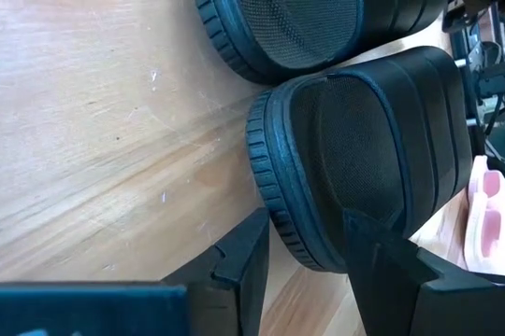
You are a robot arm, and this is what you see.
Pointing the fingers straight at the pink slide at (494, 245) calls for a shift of 29 cm right and 19 cm down.
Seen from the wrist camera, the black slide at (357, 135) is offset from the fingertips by 2 cm right.
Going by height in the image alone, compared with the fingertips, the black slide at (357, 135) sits higher.
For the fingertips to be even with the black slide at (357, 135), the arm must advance 3 cm.
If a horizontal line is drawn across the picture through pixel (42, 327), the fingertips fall above it.
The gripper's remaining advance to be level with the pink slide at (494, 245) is 27 cm.
